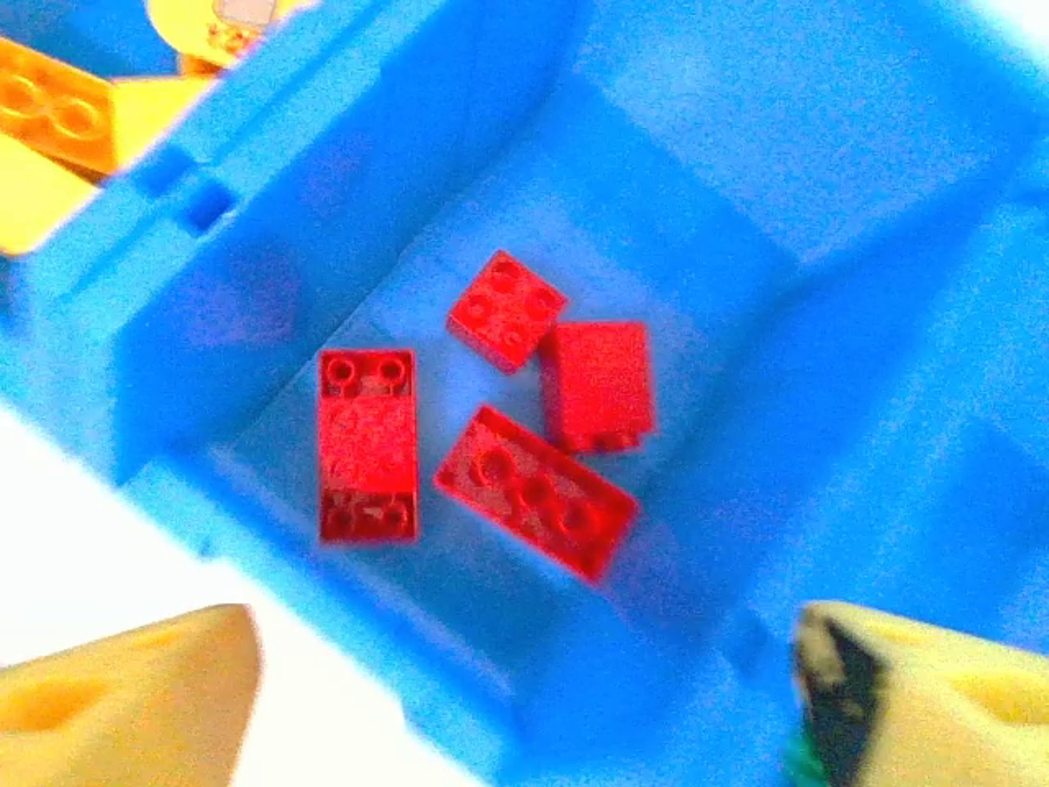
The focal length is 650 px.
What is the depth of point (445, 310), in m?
0.24
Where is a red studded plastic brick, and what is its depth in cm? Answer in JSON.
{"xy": [504, 471], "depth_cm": 22.1}
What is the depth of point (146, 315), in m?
0.12
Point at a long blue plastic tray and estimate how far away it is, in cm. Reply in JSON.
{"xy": [803, 187], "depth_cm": 23.4}
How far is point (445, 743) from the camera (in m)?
0.17
